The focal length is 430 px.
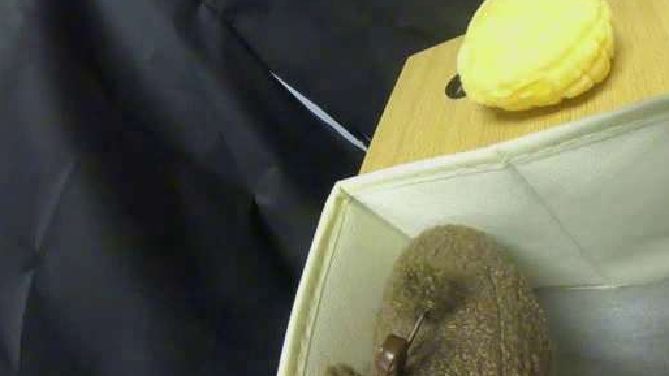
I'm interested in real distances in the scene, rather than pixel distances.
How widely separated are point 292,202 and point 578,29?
63.9 centimetres

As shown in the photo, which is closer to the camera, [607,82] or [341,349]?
[341,349]

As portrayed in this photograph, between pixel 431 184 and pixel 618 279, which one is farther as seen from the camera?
pixel 618 279

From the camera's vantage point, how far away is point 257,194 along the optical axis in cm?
83.4

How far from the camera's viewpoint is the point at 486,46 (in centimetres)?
34.0

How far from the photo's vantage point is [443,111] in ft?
1.626

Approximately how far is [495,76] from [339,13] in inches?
19.51

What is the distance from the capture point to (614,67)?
0.333 m

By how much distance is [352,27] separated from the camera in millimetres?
753

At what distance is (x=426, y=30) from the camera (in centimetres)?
70.0

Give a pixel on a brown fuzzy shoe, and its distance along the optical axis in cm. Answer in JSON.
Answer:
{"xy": [458, 335], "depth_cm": 12.3}

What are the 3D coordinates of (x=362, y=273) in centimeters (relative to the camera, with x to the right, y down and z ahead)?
(1.3, 4.8, 20.7)

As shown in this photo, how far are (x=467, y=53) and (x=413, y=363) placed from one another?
0.329 metres

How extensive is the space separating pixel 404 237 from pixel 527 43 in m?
0.219

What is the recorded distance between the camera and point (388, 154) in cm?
53.5

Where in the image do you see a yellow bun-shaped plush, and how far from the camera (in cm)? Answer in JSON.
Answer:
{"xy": [536, 42], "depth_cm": 30.3}

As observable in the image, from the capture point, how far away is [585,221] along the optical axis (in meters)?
0.168

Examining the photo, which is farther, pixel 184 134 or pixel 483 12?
pixel 184 134

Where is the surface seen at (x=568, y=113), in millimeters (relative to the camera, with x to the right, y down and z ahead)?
(208, -84, 345)
